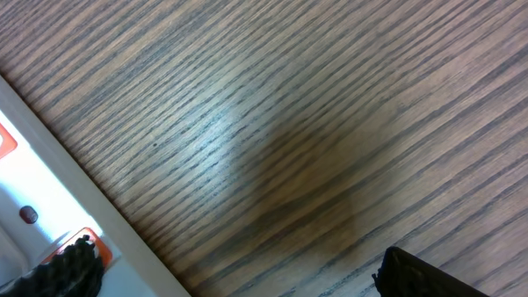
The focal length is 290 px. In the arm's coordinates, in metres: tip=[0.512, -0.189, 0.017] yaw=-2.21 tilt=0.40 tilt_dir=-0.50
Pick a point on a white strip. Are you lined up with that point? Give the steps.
White strip: at (106, 200)
Spot straight below the gripper: (247, 239)
Error right in the image ≈ -0.059 m
Error up in the image ≈ 0.015 m
Image right, in the arm's axes = (cos(yaw), sin(yaw)) = (cos(-2.21), sin(-2.21)) = (-0.597, -0.803)
Image up, in the arm's axes = (-sin(yaw), cos(yaw)) = (0.803, -0.597)
Move = error right × image right + error up × image up = -0.059 × (-0.597, -0.803) + 0.015 × (0.803, -0.597) = (0.047, 0.038) m
Goal = tip + move = (0.512, -0.189) + (0.047, 0.038) = (0.559, -0.151) m
Length of the move = √(0.047² + 0.038²) = 0.060 m
Lined up (within 0.02 m)? 0.060 ≥ 0.02, so no
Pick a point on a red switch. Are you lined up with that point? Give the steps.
Red switch: at (103, 251)
Spot straight below the gripper: (247, 239)
Error right in the image ≈ -0.051 m
Error up in the image ≈ 0.000 m
Image right, in the arm's axes = (cos(yaw), sin(yaw)) = (cos(-2.21), sin(-2.21)) = (-0.597, -0.803)
Image up, in the arm's axes = (-sin(yaw), cos(yaw)) = (0.803, -0.597)
Move = error right × image right + error up × image up = -0.051 × (-0.597, -0.803) + 0.000 × (0.803, -0.597) = (0.030, 0.041) m
Goal = tip + move = (0.512, -0.189) + (0.030, 0.041) = (0.542, -0.148) m
Length of the move = √(0.030² + 0.041²) = 0.051 m
Lined up (within 0.02 m)? 0.051 ≥ 0.02, so no
